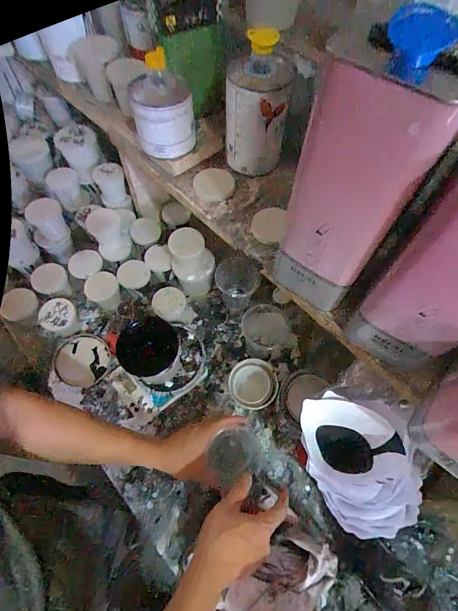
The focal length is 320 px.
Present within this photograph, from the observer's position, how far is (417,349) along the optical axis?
362 mm

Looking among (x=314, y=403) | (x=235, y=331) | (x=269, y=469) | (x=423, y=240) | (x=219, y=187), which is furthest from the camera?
(x=235, y=331)

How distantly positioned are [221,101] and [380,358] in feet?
1.369

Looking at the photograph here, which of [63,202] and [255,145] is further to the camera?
[63,202]

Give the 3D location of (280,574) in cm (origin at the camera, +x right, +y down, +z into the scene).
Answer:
(7.5, 38.8, 46.6)

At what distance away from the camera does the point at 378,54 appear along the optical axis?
27.3 centimetres

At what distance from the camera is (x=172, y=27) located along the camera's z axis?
1.455 feet

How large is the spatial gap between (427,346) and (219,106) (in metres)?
0.428

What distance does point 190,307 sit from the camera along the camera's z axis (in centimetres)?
73.4

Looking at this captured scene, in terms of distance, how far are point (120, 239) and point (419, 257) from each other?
59.9 cm

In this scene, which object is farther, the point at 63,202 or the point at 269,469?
the point at 63,202

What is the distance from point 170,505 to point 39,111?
964 millimetres

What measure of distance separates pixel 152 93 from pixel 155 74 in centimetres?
3.1

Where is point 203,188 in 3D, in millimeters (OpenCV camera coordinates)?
(-41, -191, 529)

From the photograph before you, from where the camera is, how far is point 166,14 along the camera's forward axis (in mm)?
434

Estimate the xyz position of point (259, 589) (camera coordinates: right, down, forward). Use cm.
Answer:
(4.2, 40.0, 45.5)

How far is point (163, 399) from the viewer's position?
0.633 meters

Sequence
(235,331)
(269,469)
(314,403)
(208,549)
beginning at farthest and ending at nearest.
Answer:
(235,331)
(269,469)
(314,403)
(208,549)

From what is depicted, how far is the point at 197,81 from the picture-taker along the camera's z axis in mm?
464

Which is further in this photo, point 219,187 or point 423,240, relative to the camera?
point 219,187

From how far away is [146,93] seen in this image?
450 millimetres

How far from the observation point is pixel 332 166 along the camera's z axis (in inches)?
19.11

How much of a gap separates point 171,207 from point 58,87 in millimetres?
314
